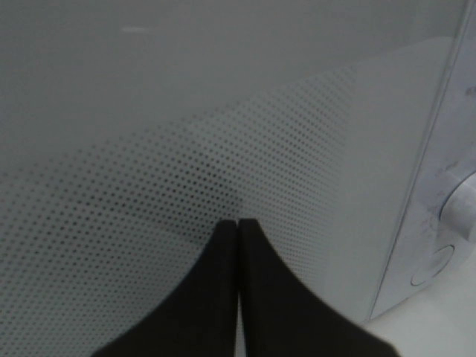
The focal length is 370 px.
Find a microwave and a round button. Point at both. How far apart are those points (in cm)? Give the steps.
Microwave: pixel (159, 120), depth: about 10.3 cm
Round button: pixel (432, 267), depth: about 26.2 cm
Gap across the image: about 18.2 cm
Depth gap = 26.2 - 10.3 = 15.9 cm
Total distance = sqrt(gap across the image^2 + depth gap^2) = sqrt(18.2^2 + 15.9^2) = 24.2 cm
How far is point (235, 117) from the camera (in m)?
0.12
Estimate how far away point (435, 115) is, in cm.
17.2
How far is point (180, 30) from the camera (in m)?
0.10
